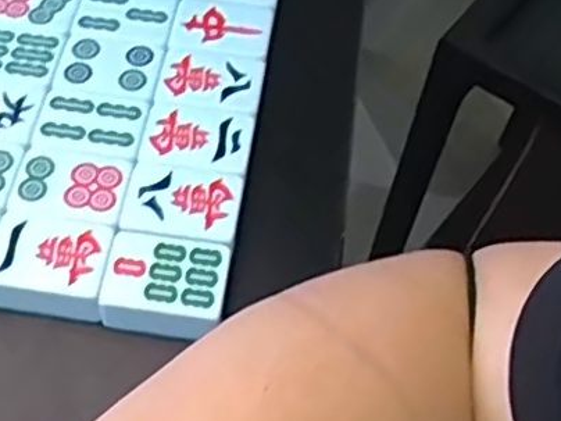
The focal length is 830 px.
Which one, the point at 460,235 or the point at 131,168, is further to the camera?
the point at 460,235

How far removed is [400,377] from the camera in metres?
0.269

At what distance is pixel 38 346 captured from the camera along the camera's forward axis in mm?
356

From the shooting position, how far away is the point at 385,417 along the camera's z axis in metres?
0.265

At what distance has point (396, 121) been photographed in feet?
4.386

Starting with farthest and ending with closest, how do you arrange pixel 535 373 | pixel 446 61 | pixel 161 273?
pixel 446 61
pixel 161 273
pixel 535 373

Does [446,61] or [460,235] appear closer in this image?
[446,61]

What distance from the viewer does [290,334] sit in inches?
10.85

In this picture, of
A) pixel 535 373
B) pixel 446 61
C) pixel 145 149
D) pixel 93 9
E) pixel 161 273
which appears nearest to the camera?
pixel 535 373

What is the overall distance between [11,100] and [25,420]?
0.154 meters

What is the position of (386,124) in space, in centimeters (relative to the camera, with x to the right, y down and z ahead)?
(17.0, -13.8, 134.5)

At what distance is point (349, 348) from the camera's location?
10.68 inches

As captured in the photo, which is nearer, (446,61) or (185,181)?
(185,181)

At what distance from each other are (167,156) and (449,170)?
1.046 m

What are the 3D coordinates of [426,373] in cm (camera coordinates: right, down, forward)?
(4.7, 5.3, 27.4)

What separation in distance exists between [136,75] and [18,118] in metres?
0.062

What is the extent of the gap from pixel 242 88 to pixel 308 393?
0.194m

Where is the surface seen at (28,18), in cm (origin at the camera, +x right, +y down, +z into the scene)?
(-13.3, -10.1, 43.1)

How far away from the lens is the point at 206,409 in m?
0.255

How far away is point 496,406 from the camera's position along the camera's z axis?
0.915 ft

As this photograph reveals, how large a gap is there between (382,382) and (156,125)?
0.611 feet

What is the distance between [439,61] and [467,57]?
3.0 centimetres

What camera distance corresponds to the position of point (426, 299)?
0.285 meters
